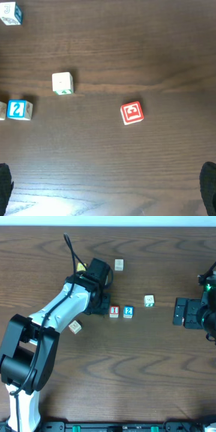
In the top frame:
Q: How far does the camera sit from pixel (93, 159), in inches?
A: 12.9 in
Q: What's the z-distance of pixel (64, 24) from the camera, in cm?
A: 37.6 cm
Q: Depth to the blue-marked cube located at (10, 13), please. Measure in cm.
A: 35.0 cm
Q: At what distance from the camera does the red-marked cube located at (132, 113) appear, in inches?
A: 12.2 in
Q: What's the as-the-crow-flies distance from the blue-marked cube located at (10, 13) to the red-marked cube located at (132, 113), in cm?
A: 28.9 cm
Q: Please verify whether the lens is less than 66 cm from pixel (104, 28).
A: yes
